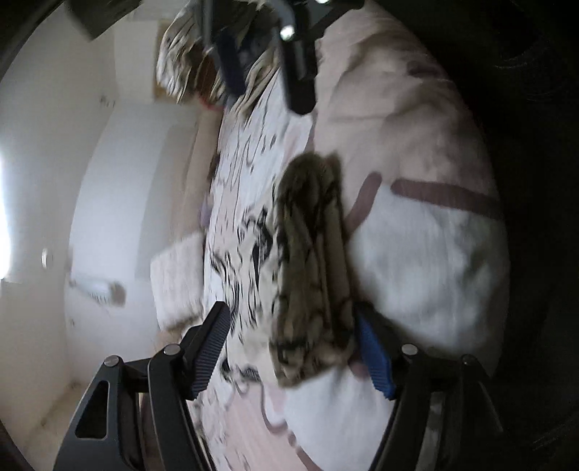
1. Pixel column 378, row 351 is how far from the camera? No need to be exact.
7 centimetres.
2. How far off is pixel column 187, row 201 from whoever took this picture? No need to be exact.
110 centimetres.
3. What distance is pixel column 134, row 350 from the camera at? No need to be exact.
109 centimetres.
